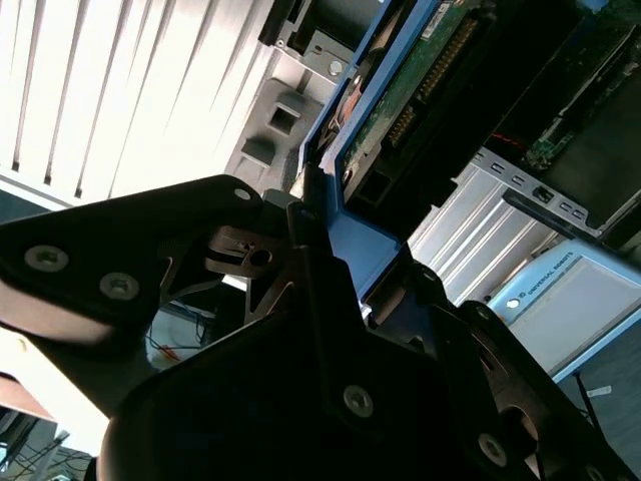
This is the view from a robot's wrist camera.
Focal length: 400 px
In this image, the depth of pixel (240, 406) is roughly six centimetres.
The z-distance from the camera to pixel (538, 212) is thirty-seven centimetres.
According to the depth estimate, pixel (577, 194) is forty-one centimetres from the camera.
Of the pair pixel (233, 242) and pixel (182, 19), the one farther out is pixel (182, 19).
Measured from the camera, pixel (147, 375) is seven centimetres away.
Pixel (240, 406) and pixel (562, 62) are forty-eight centimetres apart.
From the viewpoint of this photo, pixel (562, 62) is forty centimetres away.
